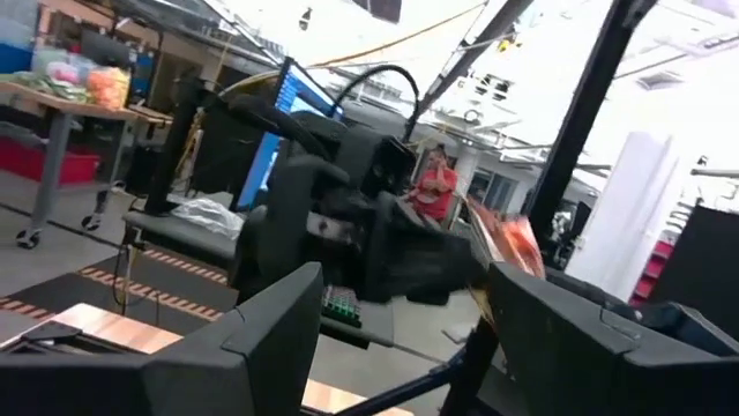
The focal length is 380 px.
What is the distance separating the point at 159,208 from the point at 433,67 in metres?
3.810

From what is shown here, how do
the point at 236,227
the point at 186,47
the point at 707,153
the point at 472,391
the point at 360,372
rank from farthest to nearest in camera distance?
the point at 186,47 > the point at 707,153 > the point at 360,372 > the point at 236,227 > the point at 472,391

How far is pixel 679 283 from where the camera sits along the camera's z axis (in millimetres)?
2302

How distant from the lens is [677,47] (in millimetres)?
3465

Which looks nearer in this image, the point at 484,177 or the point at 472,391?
the point at 472,391

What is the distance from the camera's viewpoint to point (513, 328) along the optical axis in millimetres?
91

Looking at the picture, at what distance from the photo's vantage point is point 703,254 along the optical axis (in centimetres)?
221.8

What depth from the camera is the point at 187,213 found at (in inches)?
42.90

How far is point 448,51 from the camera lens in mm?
3880

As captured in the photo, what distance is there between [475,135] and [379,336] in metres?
4.601

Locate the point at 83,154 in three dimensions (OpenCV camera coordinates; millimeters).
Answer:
(-2173, -431, 2781)

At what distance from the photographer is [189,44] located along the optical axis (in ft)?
15.666

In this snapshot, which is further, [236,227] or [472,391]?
[236,227]

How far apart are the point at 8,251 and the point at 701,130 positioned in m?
6.011

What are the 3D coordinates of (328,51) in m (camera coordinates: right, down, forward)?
(-0.561, -2.026, 4.719)

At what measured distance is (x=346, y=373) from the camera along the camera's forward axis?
239.5cm

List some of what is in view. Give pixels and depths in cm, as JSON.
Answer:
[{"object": "sachet", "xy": [509, 240], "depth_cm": 19.2}]

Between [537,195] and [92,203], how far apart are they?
158.00 inches
